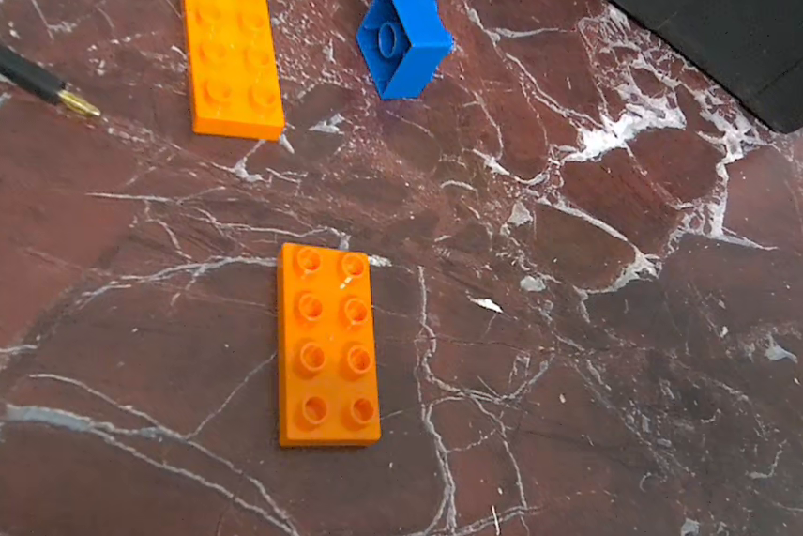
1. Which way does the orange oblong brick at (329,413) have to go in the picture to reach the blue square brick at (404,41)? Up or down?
Up
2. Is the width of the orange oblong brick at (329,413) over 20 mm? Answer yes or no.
Yes
